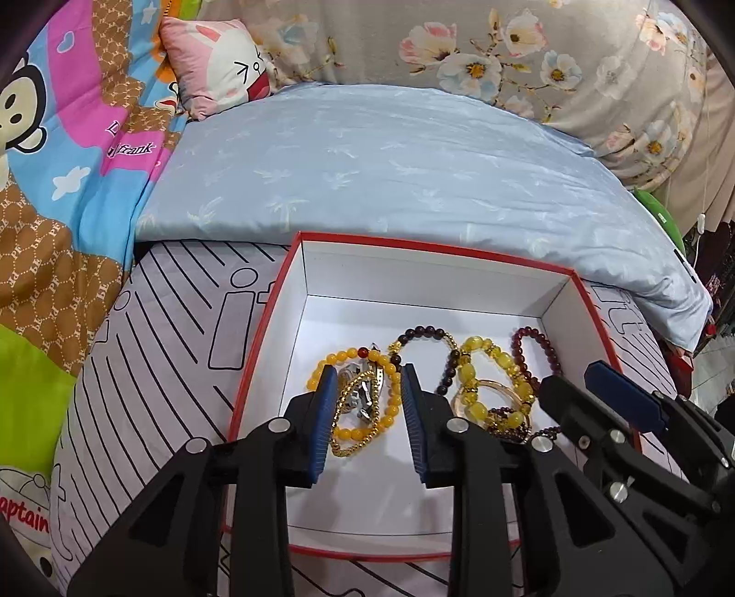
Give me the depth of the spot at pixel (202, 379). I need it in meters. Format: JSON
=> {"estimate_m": 0.173}
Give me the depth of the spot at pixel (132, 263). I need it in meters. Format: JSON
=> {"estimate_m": 0.245}
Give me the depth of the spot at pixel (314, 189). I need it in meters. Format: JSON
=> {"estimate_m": 0.281}
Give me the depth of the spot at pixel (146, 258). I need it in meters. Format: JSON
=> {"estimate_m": 0.246}
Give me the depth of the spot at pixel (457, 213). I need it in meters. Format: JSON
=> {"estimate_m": 0.279}
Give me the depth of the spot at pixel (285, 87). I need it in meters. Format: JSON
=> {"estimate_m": 0.721}
